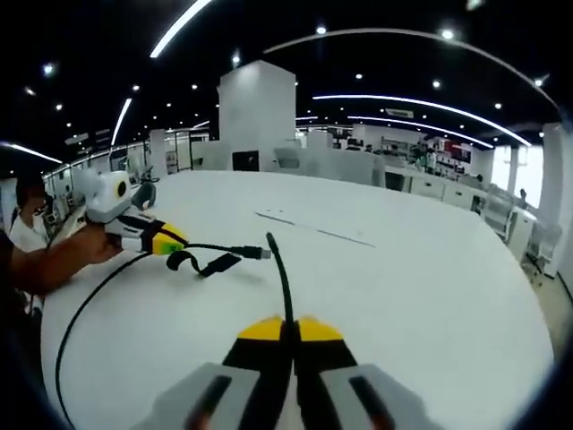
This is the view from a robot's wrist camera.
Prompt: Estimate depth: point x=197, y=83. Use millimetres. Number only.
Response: 2859

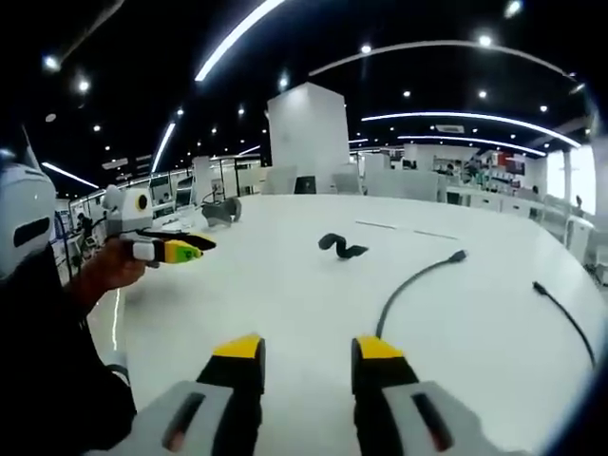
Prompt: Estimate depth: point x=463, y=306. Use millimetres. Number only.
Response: 172

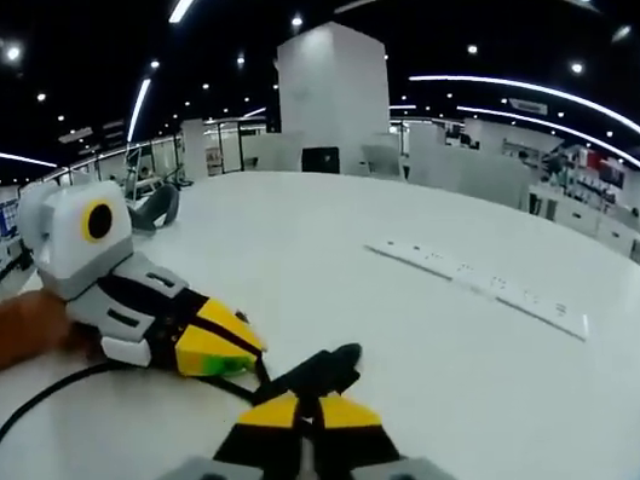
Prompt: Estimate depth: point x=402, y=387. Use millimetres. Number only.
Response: 130

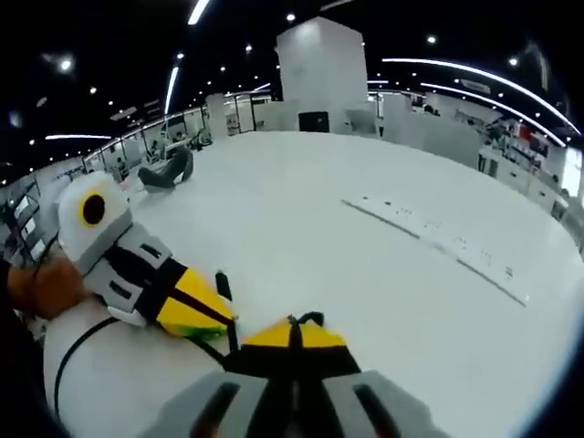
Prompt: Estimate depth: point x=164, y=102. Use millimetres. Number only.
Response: 3825

